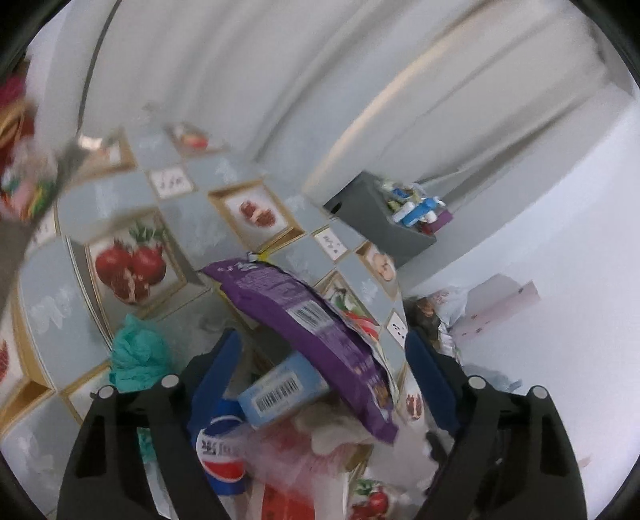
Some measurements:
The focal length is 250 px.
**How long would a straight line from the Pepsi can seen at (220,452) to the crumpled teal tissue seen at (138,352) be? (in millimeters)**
approximately 94 millimeters

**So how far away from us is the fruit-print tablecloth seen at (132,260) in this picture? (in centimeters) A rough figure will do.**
approximately 22 centimeters

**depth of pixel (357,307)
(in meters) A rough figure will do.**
approximately 0.42 meters

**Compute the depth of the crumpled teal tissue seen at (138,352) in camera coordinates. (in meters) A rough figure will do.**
approximately 0.14 meters

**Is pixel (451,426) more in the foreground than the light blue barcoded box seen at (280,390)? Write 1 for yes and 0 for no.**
1

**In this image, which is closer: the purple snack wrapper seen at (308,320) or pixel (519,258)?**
the purple snack wrapper seen at (308,320)

